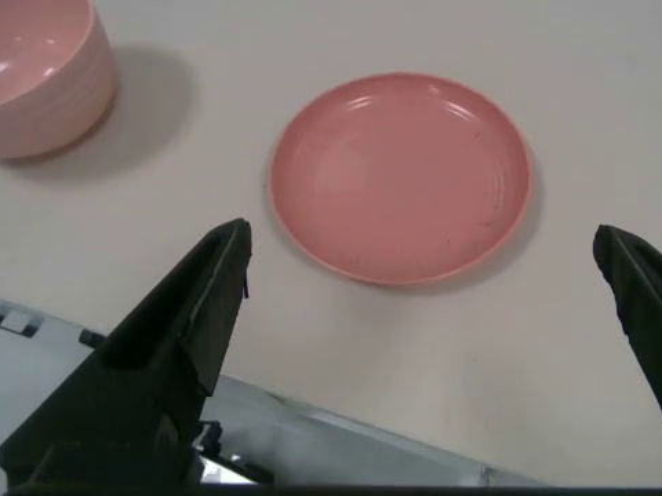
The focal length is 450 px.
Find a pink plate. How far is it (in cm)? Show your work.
Position in the image: (400, 175)
Edge pixels: (268, 179), (528, 179)
Apparent size = 528 - 268 = 260 px
Physical size ≈ 18.4 cm
Depth = focal length × physical size / apparent size = 450 × 18.4 / 260 = 31.8 cm
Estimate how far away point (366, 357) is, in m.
0.28
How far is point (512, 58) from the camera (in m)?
0.43
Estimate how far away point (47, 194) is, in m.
0.34
